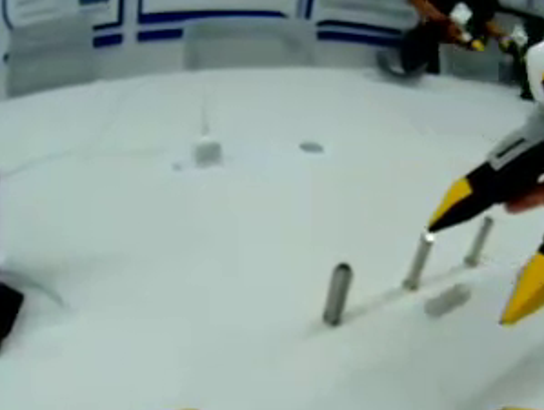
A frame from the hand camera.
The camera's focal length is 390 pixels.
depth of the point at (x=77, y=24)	155.9 cm.
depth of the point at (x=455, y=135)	74.3 cm.
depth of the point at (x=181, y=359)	26.4 cm.
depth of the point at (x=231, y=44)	106.9 cm.
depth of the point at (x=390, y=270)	36.1 cm.
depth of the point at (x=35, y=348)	25.5 cm.
